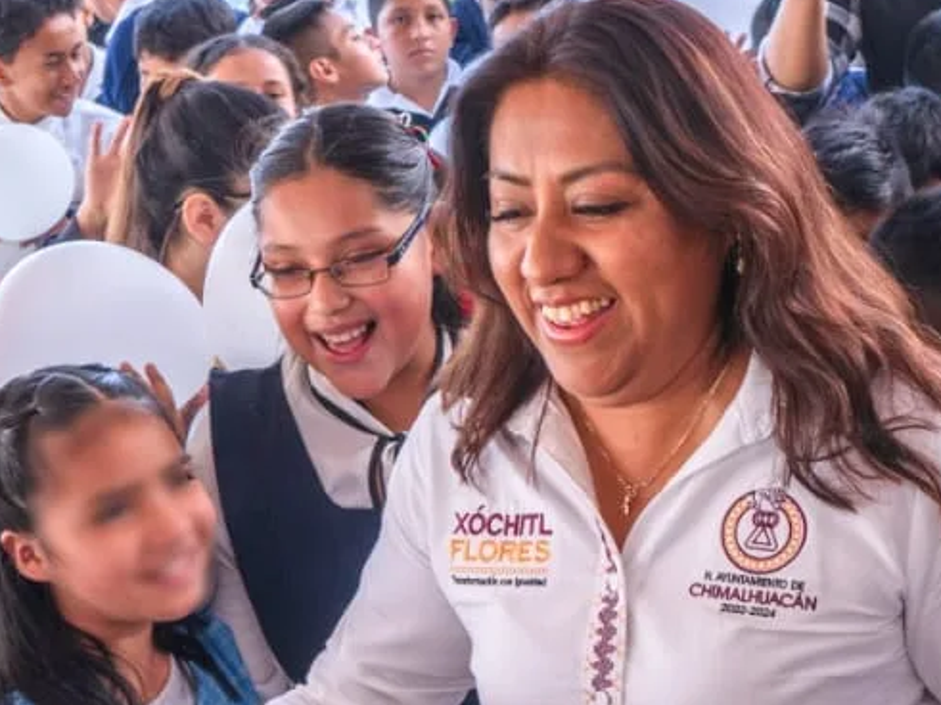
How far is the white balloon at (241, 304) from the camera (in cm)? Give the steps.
Edge pixels: (233, 215), (264, 366)
True span ~ 21.7 cm
Apparent span = sqrt((264 - 233)**2 + (366 - 215)**2) = 154 px
Focal length ~ 1650 px
Depth = focal length * true span / apparent span = 1650 * 21.7 / 154 = 232.5 cm
